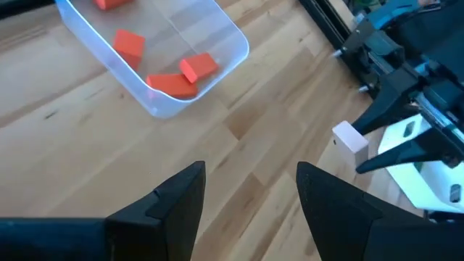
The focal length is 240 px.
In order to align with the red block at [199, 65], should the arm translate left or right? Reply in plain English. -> The answer is left.
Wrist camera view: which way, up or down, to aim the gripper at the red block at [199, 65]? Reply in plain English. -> I'd say up.
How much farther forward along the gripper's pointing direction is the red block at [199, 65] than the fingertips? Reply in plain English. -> About 22.7 centimetres, forward only.
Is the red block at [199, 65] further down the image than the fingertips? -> No.
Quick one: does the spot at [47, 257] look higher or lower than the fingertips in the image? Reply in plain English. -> The spot at [47, 257] is lower in the image.
